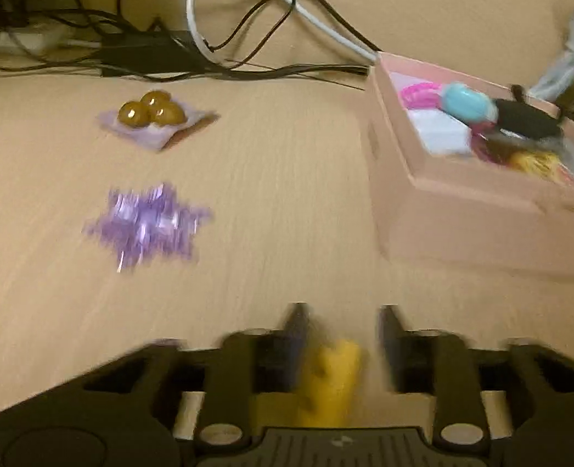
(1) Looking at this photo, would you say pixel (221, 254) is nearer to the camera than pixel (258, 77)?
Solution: yep
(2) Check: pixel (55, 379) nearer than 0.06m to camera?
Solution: nope
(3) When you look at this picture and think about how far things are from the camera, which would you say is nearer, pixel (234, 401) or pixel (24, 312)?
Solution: pixel (234, 401)
